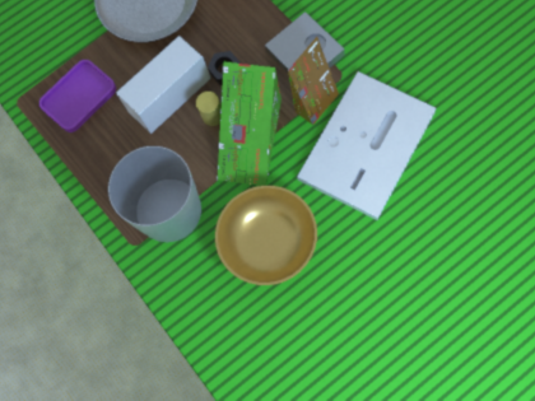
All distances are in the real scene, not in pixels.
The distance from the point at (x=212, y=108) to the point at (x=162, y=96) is 65 millimetres.
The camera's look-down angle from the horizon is 72°.
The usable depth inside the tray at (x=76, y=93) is 8 millimetres.
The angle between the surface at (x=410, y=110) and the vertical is 90°.
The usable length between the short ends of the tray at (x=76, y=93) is 85 millimetres.
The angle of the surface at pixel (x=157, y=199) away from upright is 90°.
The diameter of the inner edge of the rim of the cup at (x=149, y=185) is 95 millimetres.
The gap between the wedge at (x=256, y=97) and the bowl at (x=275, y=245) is 26 millimetres.
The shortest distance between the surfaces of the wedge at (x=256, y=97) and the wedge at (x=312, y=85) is 22 millimetres.
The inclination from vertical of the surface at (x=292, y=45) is 90°.
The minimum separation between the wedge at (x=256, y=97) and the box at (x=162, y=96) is 40 millimetres.
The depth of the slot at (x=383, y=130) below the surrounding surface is 11 millimetres.
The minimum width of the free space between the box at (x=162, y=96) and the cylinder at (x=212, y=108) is 27 millimetres.
